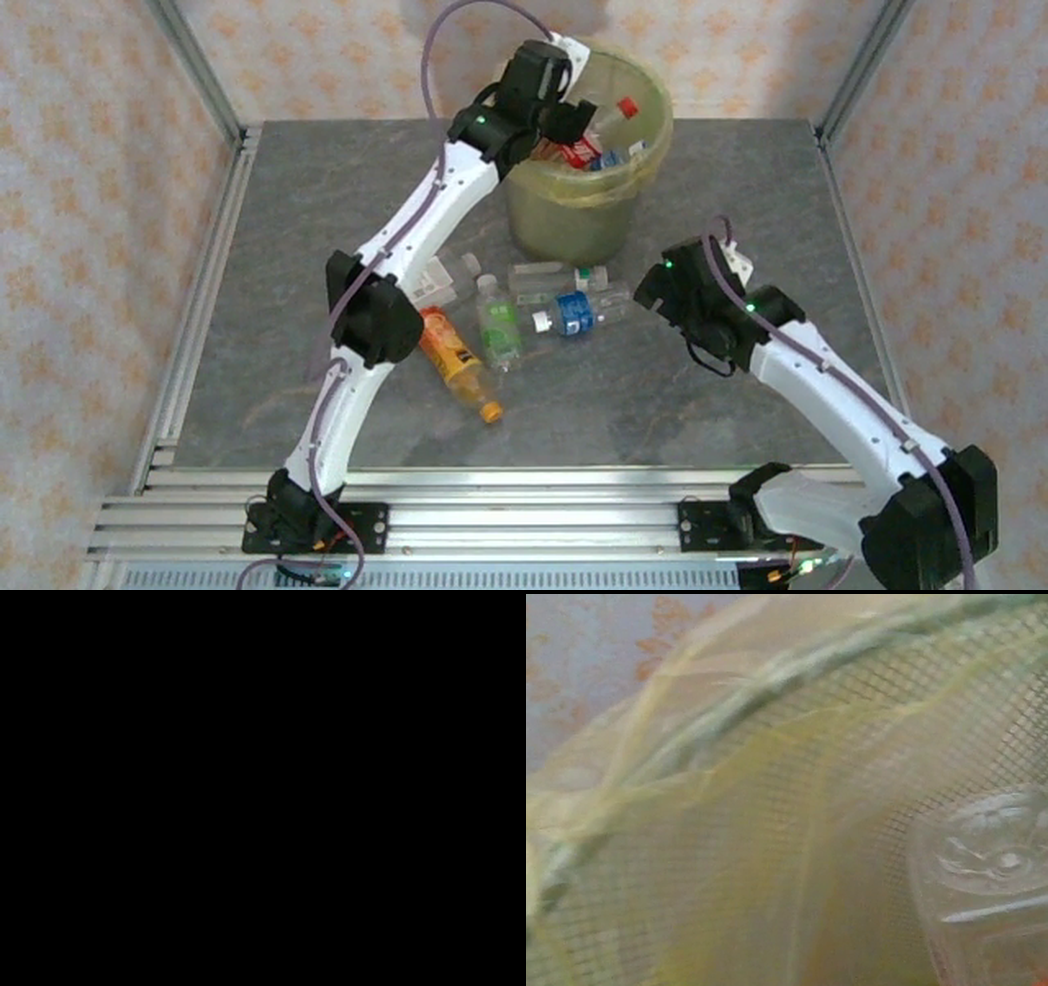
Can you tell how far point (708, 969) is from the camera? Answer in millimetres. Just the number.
151
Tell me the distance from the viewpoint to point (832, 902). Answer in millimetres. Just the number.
177
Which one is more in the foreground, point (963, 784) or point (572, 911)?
point (572, 911)
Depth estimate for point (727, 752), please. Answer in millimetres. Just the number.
129
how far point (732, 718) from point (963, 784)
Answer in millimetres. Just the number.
78
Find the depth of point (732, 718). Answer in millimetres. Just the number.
127
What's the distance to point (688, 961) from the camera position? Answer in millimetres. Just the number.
144
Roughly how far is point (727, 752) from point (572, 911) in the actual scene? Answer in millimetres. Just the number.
50
